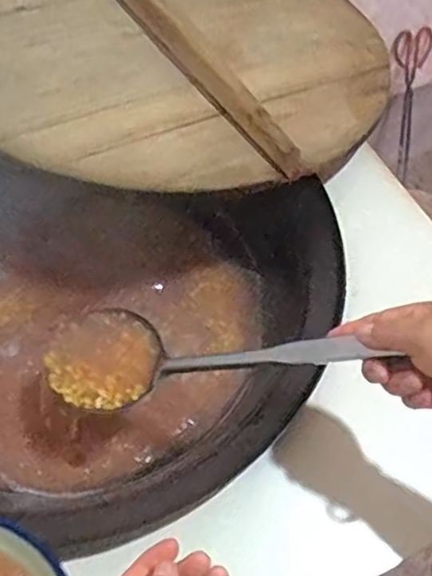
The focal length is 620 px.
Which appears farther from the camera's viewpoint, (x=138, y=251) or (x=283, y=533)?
(x=138, y=251)

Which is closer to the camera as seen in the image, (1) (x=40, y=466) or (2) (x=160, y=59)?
(1) (x=40, y=466)

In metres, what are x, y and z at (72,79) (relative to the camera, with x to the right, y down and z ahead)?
(-0.168, -0.243, 0.743)

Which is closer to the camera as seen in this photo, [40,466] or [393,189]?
[40,466]

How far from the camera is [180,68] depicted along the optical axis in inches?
30.84

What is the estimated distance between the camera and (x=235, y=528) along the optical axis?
53.2 centimetres

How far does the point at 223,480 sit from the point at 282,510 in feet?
0.194

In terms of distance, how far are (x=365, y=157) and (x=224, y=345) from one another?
279mm

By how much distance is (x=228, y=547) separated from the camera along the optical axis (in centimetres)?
52.4

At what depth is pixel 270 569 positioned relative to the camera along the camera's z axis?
1.685 feet

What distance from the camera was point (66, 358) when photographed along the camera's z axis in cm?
59.6

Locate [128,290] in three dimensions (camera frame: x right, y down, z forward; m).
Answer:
(-0.114, 0.004, 0.812)

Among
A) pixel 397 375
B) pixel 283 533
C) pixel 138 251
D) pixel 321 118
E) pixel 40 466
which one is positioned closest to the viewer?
pixel 397 375

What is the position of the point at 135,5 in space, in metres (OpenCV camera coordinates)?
(-0.107, -0.377, 0.851)

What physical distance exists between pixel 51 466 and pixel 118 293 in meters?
0.248

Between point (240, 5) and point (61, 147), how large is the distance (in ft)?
1.271

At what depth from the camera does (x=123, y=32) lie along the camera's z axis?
2.680ft

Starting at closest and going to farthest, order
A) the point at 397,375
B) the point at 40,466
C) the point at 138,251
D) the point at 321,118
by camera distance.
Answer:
1. the point at 397,375
2. the point at 40,466
3. the point at 321,118
4. the point at 138,251

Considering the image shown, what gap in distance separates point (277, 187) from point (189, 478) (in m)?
0.312

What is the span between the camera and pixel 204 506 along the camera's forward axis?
0.544m

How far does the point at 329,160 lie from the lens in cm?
69.4

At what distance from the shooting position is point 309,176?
27.13 inches

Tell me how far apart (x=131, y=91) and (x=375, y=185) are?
1.004 feet
